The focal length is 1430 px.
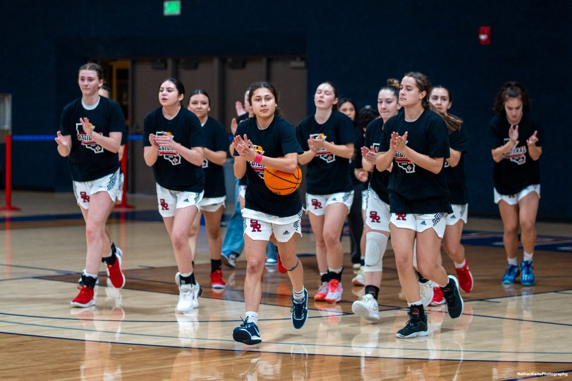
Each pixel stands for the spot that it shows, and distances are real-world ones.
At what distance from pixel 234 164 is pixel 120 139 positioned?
281 cm

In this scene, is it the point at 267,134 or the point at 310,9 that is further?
the point at 310,9

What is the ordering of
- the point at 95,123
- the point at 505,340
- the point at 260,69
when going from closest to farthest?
the point at 505,340 → the point at 95,123 → the point at 260,69

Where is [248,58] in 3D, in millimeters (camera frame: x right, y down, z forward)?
(-810, -2817, 30623)

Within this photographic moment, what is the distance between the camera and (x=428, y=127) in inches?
399

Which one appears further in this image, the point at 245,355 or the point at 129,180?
the point at 129,180

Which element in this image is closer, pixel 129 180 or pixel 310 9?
pixel 310 9

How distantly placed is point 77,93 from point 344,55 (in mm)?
8874

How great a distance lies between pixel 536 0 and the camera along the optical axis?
2437cm

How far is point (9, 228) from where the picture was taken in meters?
21.9

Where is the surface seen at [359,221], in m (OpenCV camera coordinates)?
(0.85, 0.36, 16.62)

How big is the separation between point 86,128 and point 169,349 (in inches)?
114

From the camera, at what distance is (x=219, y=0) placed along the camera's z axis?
30.0 m

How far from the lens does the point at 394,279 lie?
1500 centimetres

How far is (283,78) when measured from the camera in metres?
30.1

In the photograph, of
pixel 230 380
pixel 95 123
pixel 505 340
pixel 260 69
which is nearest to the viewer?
pixel 230 380

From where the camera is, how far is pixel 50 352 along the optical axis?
369 inches

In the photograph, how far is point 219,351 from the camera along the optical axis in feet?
31.3

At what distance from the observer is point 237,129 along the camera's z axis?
33.6 ft

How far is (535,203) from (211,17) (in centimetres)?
1685

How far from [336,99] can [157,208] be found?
15.2 metres

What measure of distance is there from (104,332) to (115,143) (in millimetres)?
2395

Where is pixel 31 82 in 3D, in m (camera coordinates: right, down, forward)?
(-6.17, -2.62, 34.67)
